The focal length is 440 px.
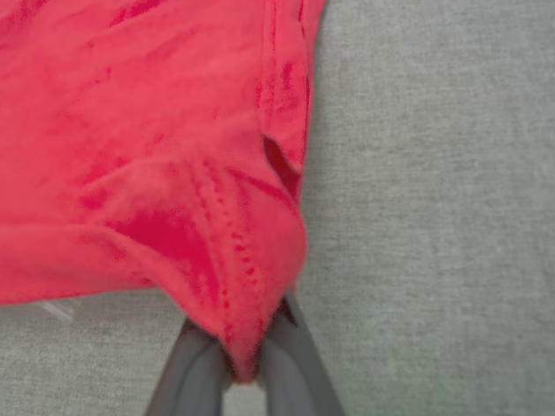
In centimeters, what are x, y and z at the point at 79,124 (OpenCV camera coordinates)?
(-8.4, -3.6, 17.9)

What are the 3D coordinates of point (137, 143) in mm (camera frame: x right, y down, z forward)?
(-55, -26, 169)

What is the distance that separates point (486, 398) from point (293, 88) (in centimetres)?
12.2

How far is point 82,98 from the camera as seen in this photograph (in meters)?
0.186

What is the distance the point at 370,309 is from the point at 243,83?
0.097 metres

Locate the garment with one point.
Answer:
(241, 275)

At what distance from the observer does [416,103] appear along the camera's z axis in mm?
168

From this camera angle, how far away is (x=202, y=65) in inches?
7.19

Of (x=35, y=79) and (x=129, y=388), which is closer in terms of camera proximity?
(x=129, y=388)

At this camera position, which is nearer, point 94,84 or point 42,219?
point 42,219

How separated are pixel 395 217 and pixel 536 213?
4.4 cm

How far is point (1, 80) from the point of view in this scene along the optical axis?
0.659 ft

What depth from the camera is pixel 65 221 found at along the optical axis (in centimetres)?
15.6

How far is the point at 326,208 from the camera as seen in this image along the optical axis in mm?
154

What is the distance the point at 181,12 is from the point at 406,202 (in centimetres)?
13.3

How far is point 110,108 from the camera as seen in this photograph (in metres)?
0.180

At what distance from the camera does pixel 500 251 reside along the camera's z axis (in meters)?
0.142
